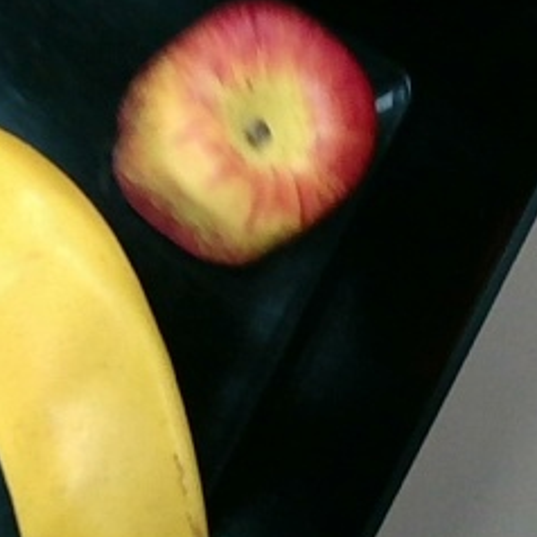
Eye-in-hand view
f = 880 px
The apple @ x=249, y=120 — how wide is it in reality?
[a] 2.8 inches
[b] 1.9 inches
[a]
